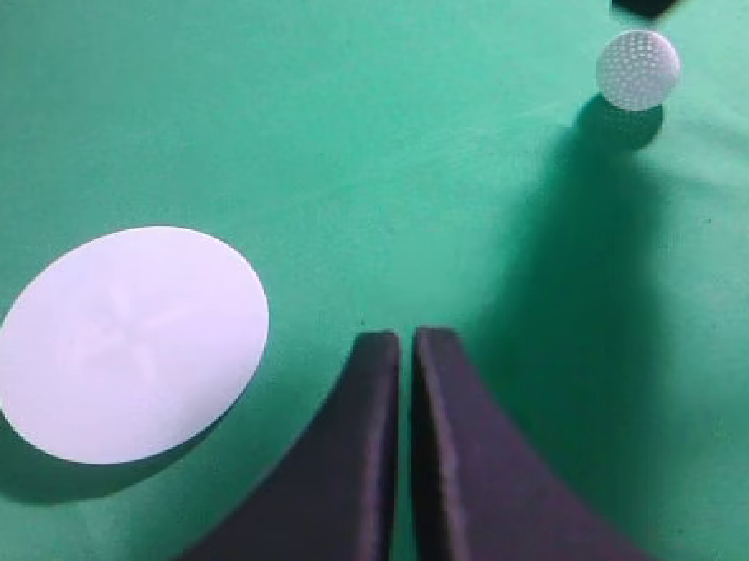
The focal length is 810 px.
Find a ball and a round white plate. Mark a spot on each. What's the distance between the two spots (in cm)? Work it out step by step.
Ball: at (637, 66), depth ≈ 39.0 cm
Round white plate: at (132, 342), depth ≈ 36.0 cm
Offset in the image plane ≈ 26.4 cm
Depth offset = 39.0 − 36.0 = 3.0 cm
Total distance = √(offset in the image plane² + depth offset²) = √(26.4² + 3.0²) = 26.6 cm
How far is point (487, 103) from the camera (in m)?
0.43
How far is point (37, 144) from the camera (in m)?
0.47
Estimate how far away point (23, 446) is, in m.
0.34
